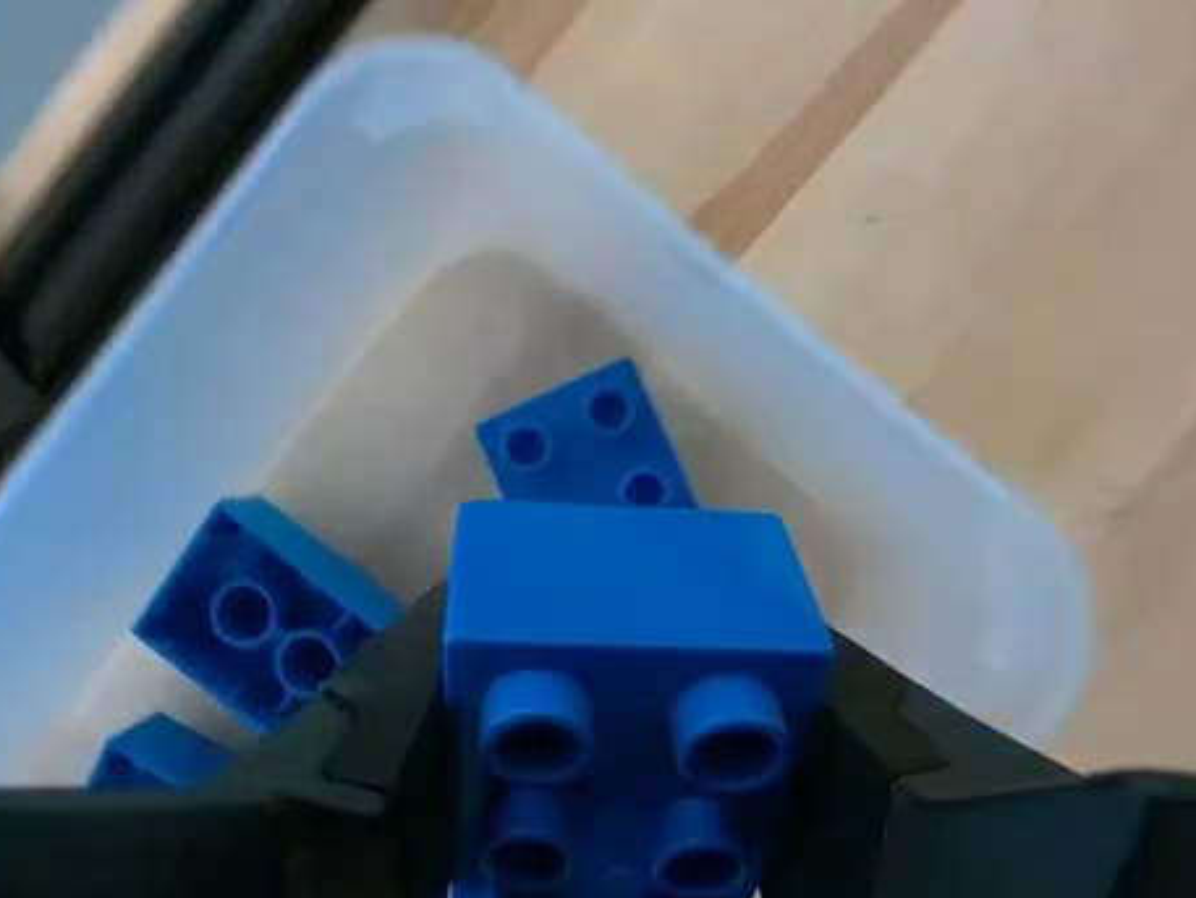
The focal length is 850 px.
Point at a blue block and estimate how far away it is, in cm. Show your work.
Position in the image: (634, 624)
Edge pixels: (456, 722), (804, 722)
Apparent size = 804 − 456 = 348 px
Physical size ≈ 3.1 cm
Distance from the camera = focal length × physical size ÷ apparent size = 850 × 3.1 ÷ 348 = 7.6 cm
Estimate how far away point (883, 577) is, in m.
0.171
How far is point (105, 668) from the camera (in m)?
0.191
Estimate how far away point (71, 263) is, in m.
0.172
